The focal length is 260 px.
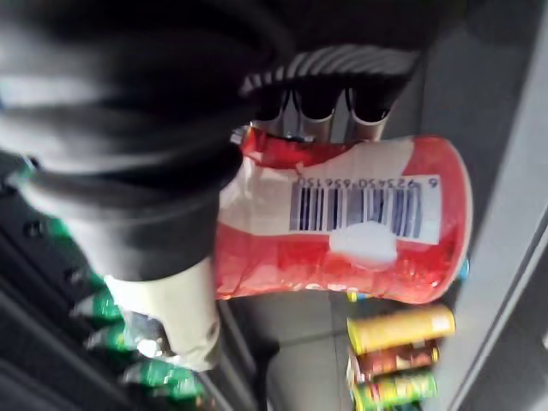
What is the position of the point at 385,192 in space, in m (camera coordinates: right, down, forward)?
(0.036, -0.004, 0.086)

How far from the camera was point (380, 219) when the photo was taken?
0.278 feet

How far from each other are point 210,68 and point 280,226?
5.1cm

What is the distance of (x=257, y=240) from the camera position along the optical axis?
0.085 metres

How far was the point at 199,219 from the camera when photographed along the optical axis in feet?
0.206

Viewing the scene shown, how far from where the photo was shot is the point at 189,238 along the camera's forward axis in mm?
64

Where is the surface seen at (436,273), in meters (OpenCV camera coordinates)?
(0.053, 0.022, 0.086)

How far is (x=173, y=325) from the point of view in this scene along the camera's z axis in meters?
0.074

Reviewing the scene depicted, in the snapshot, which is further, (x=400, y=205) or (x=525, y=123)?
(x=525, y=123)

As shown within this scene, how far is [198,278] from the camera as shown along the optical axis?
0.071 meters

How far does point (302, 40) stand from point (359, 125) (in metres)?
0.064

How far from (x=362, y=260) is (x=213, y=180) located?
2.22 inches

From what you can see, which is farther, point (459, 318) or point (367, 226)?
point (459, 318)

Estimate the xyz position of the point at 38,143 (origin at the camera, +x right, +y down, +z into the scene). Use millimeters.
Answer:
(-43, -11, 46)

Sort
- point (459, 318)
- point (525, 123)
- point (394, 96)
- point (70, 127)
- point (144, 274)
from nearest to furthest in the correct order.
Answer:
point (70, 127) → point (144, 274) → point (394, 96) → point (525, 123) → point (459, 318)

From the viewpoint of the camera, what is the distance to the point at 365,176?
3.47 inches

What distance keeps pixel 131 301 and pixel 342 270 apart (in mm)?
65

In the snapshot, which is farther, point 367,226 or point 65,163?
point 367,226

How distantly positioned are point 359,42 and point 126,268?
8.0 centimetres

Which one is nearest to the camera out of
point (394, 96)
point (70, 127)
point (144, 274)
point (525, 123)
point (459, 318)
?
point (70, 127)

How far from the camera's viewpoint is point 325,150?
0.307ft

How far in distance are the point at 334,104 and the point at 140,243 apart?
94mm

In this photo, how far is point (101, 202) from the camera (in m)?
0.051
